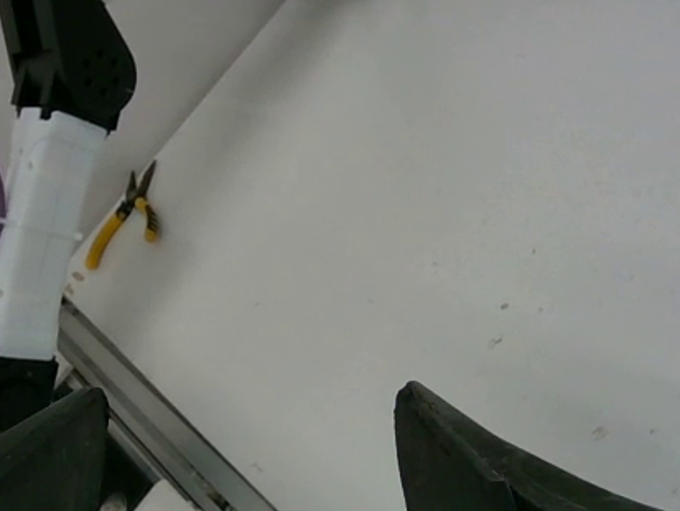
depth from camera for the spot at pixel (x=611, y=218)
~0.458 m

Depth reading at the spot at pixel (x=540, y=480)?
~0.089 m

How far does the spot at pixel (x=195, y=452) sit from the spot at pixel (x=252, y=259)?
~0.188 m

